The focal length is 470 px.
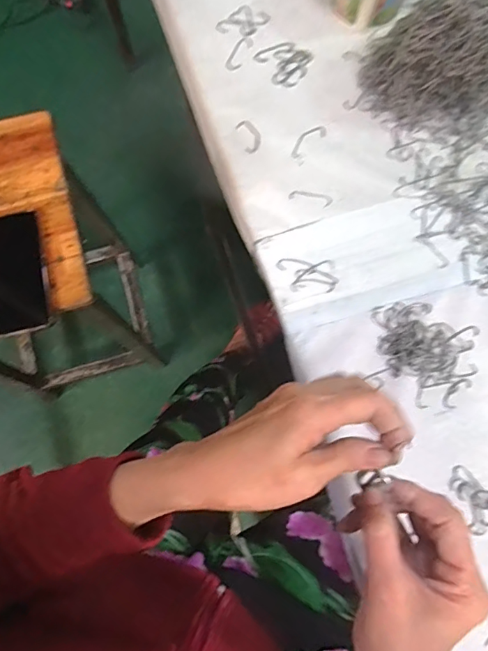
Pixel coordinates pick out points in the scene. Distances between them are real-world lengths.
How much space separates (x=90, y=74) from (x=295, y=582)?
5.220 ft

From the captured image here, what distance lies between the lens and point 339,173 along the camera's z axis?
19.22 inches

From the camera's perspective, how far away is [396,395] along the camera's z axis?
0.44 metres

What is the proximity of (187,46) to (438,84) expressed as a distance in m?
0.27

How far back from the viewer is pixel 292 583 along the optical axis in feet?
1.60

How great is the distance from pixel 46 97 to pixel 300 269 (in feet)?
4.61

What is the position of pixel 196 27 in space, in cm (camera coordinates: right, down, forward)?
(-5.4, -33.6, 53.0)

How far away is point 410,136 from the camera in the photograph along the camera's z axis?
498 mm

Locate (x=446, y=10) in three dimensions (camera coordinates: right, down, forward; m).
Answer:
(0.180, -0.280, 0.419)

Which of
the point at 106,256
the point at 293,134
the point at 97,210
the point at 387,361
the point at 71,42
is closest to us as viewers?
the point at 387,361

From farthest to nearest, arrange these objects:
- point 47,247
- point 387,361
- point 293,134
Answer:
point 47,247
point 293,134
point 387,361

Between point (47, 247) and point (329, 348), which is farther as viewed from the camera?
point (47, 247)

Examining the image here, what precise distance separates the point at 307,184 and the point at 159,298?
2.766ft

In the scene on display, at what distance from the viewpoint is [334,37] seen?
1.736ft

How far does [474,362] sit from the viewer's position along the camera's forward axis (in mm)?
446

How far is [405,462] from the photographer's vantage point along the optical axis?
427 millimetres

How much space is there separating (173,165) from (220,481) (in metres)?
1.36

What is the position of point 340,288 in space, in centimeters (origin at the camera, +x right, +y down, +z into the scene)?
(9.4, -3.6, 45.9)

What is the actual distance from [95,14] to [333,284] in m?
1.60

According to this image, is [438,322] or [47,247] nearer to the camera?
[438,322]

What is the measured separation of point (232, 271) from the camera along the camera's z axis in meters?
1.21

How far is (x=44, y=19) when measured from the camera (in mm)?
1552

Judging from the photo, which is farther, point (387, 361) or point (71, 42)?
point (71, 42)
